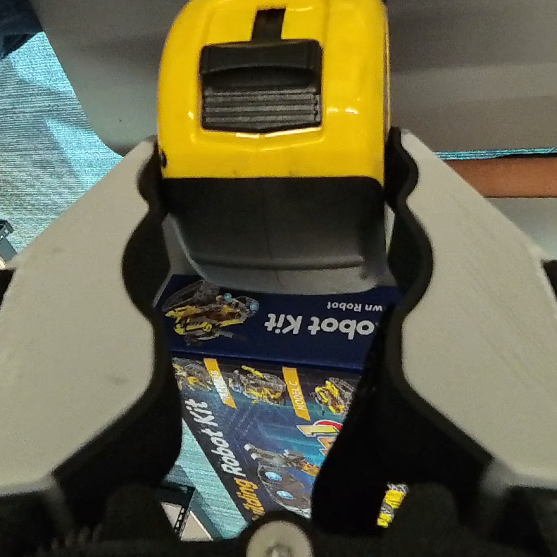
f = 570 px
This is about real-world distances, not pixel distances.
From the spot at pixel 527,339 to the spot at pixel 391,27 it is 0.201 meters.
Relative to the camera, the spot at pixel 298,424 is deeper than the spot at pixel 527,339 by 0.275 meters.
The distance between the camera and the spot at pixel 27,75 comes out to 1.191 meters.
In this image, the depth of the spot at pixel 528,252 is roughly 0.093 meters.
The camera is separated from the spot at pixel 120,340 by 0.080 meters.
